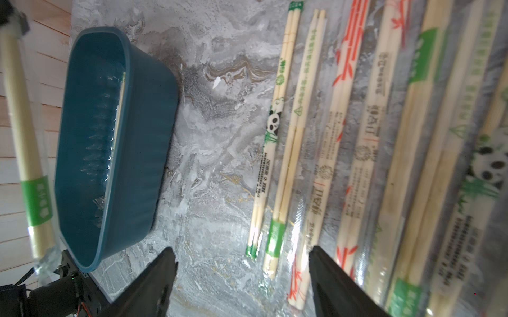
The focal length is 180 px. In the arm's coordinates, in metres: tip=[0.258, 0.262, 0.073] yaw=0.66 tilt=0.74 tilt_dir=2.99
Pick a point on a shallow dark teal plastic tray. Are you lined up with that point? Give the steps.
Shallow dark teal plastic tray: at (115, 225)
Going straight down, the gripper lands at: (282, 226)
Offset right in the image ~ -0.154 m
Offset up in the image ~ -0.011 m
Image right, in the arm's axes = (cos(yaw), sin(yaw)) = (cos(0.66), sin(0.66)) = (0.790, 0.613)
Image up, in the arm's axes = (-sin(yaw), cos(yaw)) = (-0.613, 0.790)
Move = offset right * image right + offset up * image up = -0.154 * (0.790, 0.613) + (-0.011) * (-0.613, 0.790) = (-0.115, -0.103) m
New position = tip + move = (0.258, 0.262) + (-0.115, -0.103) = (0.143, 0.159) m
Length of the move = sqrt((-0.115)**2 + (-0.103)**2) = 0.154 m
Lined up (within 0.02 m)? 0.154 >= 0.02, so no
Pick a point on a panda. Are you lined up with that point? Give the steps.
Panda: at (274, 118)
Going straight down, the gripper lands at: (282, 226)
Offset right in the image ~ -0.006 m
Offset up in the image ~ 0.083 m
Image right, in the arm's axes = (cos(yaw), sin(yaw)) = (cos(0.66), sin(0.66)) = (0.790, 0.613)
Image up, in the arm's axes = (-sin(yaw), cos(yaw)) = (-0.613, 0.790)
Move = offset right * image right + offset up * image up = -0.006 * (0.790, 0.613) + 0.083 * (-0.613, 0.790) = (-0.056, 0.062) m
New position = tip + move = (0.258, 0.262) + (-0.056, 0.062) = (0.202, 0.324) m
Length of the move = sqrt((-0.056)**2 + 0.062**2) = 0.084 m
Lined up (within 0.02 m)? 0.084 >= 0.02, so no
